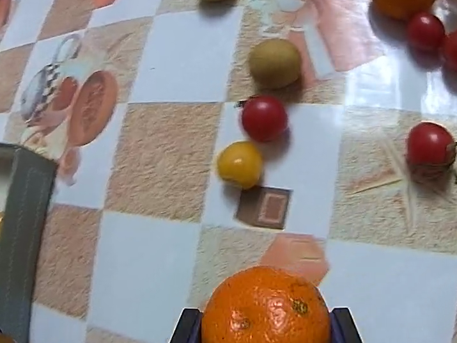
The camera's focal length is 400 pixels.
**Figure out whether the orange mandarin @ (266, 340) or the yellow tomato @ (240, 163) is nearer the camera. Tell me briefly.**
The orange mandarin, it seems.

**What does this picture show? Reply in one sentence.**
Small red and yellow tomatoes, orange citrus fruit and other small items lie on a checkered surface with printed pictures, with a gray-edged container at the left.

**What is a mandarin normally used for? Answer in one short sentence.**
It is peeled and eaten as a fruit.

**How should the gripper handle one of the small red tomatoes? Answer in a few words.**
Gently, without squeezing hard.

